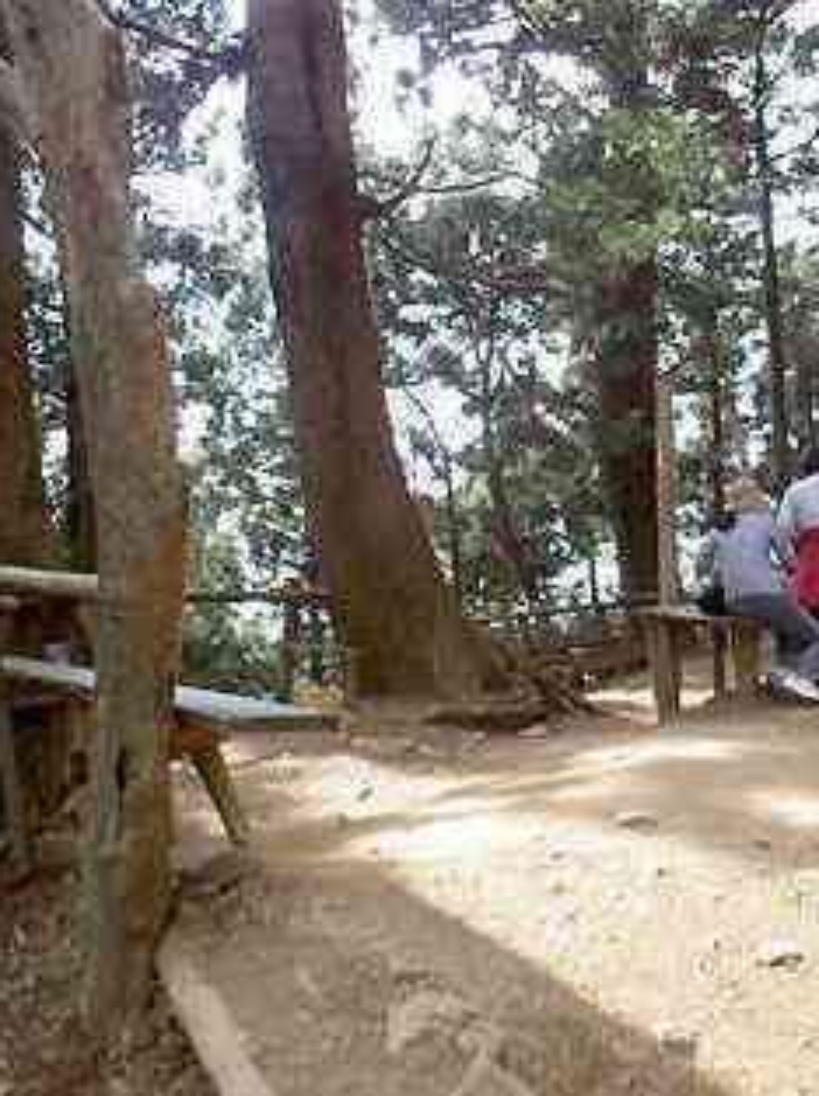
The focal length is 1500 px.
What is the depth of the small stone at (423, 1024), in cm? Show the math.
Opposite edges: (386, 1035), (470, 1008)
True size ≈ 22.5 cm
Size in the image = √((470 − 386)² + (1035 − 1008)²) = 88 px
Depth = focal length × true size / size in the image = 1500 × 22.5 / 88 = 383.5 cm
